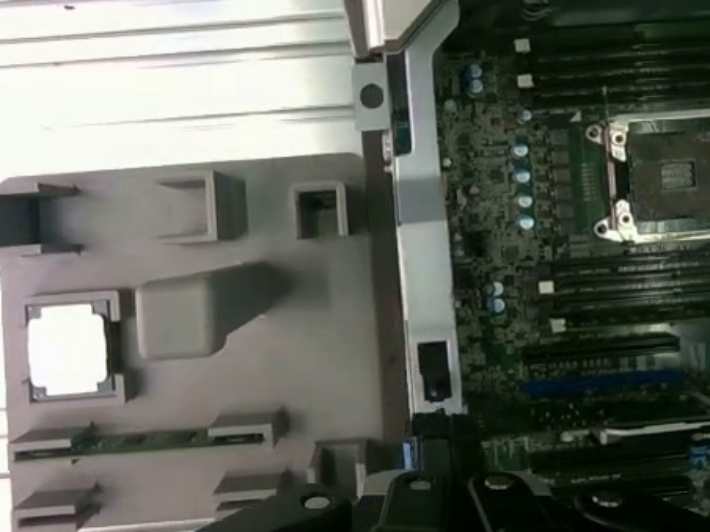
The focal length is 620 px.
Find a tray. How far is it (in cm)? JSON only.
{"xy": [303, 344], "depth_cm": 36.6}
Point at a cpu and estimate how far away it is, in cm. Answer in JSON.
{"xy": [71, 347], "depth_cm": 34.8}
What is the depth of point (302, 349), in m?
0.37
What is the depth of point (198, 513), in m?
0.36
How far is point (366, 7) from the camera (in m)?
0.22
